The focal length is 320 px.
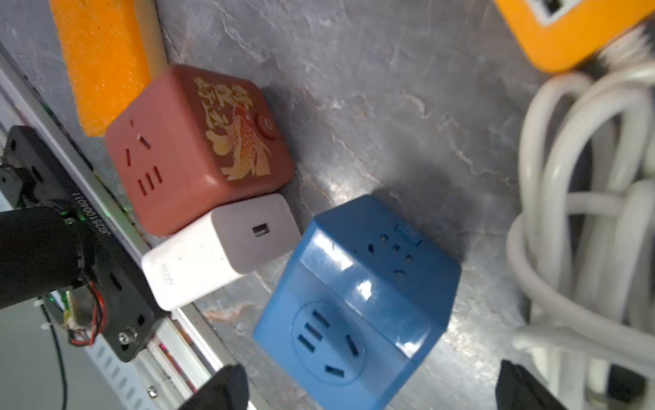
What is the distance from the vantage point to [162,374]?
270 mm

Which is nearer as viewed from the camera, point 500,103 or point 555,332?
point 555,332

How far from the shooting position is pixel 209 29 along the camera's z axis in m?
0.193

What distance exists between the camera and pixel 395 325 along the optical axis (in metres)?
0.104

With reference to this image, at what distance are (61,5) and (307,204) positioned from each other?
0.198 meters

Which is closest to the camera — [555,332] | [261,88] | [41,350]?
[555,332]

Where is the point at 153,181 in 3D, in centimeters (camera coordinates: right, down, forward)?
(-7.6, -1.0, 15.2)

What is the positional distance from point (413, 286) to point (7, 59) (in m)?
0.378

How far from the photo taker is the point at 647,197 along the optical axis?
0.084 meters

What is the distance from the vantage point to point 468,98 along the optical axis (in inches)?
5.24

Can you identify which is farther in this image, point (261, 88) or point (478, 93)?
point (261, 88)

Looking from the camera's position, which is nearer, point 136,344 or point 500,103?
point 500,103

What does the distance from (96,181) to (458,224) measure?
27.7 centimetres

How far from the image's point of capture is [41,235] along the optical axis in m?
0.248

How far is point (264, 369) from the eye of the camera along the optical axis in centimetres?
21.7

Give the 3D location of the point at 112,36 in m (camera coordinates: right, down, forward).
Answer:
(-0.125, -0.092, 0.205)

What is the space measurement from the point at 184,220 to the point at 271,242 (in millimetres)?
40

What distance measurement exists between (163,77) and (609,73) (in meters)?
0.164

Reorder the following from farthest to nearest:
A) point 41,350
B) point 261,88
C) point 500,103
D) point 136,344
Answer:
point 41,350
point 136,344
point 261,88
point 500,103

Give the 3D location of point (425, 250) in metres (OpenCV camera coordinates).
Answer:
(0.045, 0.019, 0.138)

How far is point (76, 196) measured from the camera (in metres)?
0.279

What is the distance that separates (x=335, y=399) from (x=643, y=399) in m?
0.116

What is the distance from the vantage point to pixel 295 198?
0.184 metres
